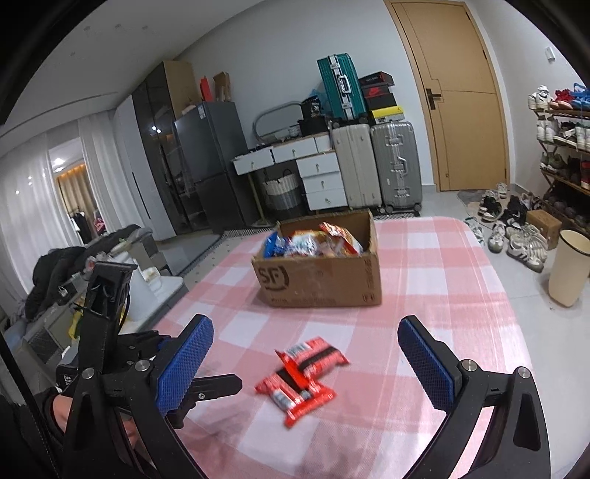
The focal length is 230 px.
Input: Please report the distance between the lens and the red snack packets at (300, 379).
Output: 0.229 m
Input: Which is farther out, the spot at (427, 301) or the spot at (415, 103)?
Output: the spot at (415, 103)
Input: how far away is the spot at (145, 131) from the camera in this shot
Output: 2.017 m
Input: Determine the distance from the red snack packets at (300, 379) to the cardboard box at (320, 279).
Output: 0.148 m
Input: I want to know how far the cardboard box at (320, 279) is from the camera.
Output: 0.329 m
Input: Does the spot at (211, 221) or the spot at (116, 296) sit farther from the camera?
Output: the spot at (211, 221)
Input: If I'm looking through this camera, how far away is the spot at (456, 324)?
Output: 0.252 m
